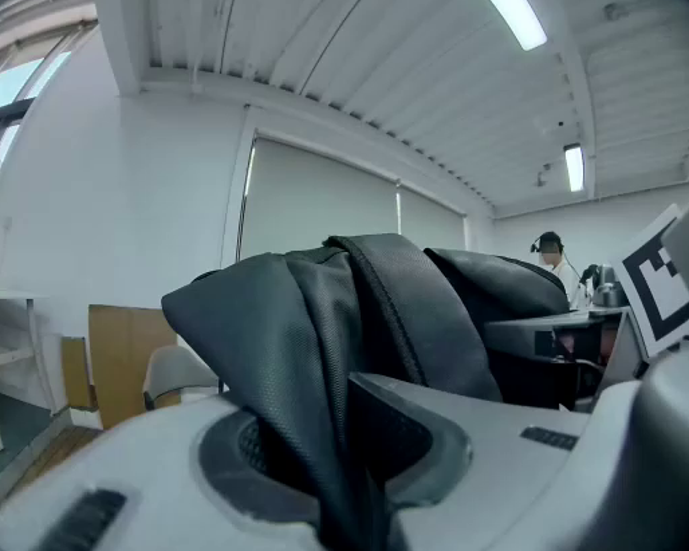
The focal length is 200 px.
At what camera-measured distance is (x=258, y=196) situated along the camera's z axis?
1.540 metres

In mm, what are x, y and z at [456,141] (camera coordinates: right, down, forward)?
(1375, -1610, 2034)

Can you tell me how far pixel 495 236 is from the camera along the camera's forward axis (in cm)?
360.5

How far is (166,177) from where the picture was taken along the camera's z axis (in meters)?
1.009

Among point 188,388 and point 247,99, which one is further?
point 247,99

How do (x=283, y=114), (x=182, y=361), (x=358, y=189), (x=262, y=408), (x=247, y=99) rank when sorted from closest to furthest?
(x=262, y=408) → (x=182, y=361) → (x=247, y=99) → (x=283, y=114) → (x=358, y=189)

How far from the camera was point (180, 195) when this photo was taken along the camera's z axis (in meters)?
1.066

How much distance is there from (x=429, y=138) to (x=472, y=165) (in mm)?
904

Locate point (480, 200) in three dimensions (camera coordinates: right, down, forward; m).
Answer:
(2.533, -1.381, 3.275)

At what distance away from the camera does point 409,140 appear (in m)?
2.103

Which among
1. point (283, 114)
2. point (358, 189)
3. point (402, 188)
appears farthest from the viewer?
point (402, 188)

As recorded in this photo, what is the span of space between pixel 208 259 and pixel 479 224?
3.977m

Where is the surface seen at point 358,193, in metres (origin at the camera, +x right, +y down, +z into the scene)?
(0.159, -0.882, 2.089)

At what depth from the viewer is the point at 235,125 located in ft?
4.176

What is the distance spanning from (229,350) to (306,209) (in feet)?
6.008

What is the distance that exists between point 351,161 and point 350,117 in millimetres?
471

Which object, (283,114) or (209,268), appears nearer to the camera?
(209,268)

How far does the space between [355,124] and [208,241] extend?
1.825m

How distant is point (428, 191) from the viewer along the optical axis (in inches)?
100.42

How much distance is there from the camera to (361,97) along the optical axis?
1543mm

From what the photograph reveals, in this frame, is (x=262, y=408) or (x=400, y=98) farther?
(x=400, y=98)

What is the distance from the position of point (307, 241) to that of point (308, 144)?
970mm

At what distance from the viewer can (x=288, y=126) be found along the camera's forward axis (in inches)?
61.78
